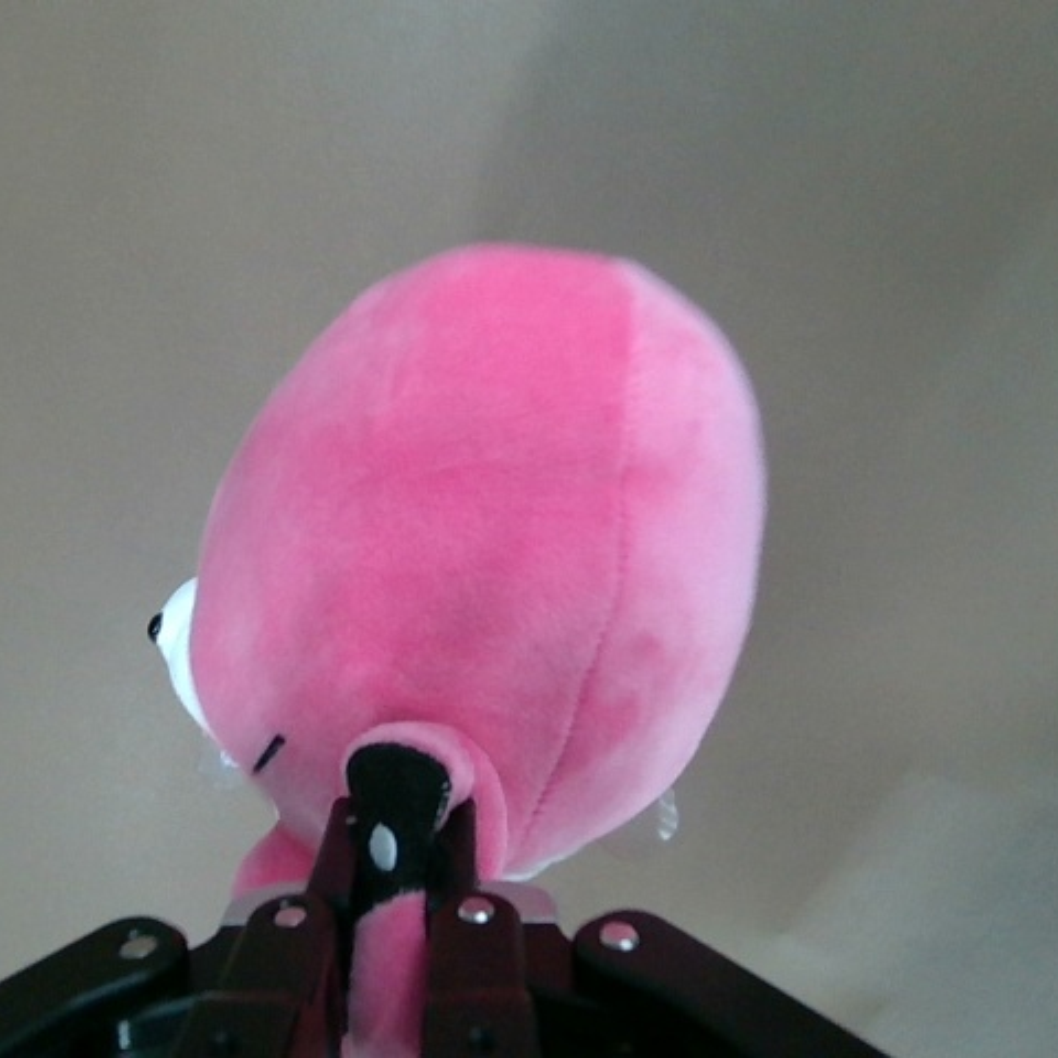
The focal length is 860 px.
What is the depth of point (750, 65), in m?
0.43
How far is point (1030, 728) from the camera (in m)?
0.57
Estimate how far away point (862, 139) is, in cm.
44.2
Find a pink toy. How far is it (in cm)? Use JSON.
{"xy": [470, 585], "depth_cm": 15.6}
